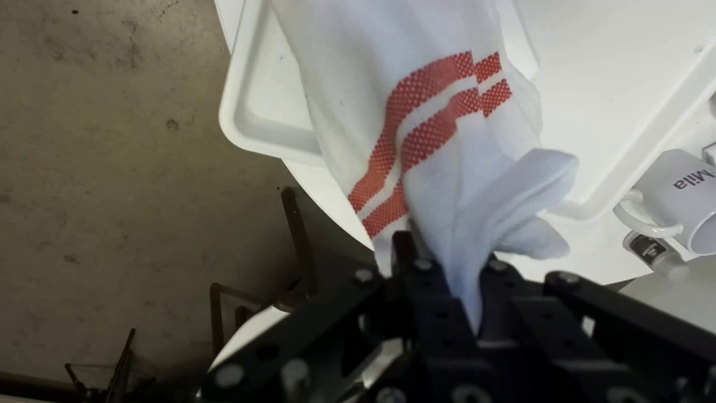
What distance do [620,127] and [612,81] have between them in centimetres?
6.4

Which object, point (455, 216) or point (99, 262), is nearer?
point (455, 216)

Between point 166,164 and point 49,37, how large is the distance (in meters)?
0.401

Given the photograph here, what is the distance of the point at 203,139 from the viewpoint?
117.0cm

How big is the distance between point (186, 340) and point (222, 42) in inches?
49.37

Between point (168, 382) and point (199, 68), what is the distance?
1.500m

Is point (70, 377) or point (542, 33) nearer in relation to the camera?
point (542, 33)

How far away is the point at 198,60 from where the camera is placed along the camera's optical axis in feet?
3.388

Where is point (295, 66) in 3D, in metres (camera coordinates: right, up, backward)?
(-0.054, 0.117, -0.352)

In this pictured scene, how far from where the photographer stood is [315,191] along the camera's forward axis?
17.03 inches

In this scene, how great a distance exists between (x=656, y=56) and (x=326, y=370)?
47.3 centimetres

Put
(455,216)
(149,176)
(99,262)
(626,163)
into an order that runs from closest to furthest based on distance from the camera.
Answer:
(455,216) → (626,163) → (149,176) → (99,262)

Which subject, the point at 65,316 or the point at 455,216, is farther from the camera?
the point at 65,316

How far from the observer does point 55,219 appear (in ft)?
4.098

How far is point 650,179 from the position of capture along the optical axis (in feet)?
1.585

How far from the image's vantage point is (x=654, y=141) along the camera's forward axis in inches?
17.30

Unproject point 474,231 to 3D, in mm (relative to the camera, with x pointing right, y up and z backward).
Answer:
(39, -10, -139)

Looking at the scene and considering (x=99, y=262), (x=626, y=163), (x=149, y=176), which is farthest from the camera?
(x=99, y=262)

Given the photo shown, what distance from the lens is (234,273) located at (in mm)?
1513

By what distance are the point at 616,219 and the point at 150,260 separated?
1385 mm

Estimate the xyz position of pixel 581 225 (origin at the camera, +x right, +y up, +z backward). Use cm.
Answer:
(28.1, -3.0, -51.8)

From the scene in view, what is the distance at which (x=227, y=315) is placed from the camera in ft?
5.083

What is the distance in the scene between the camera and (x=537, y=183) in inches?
5.67
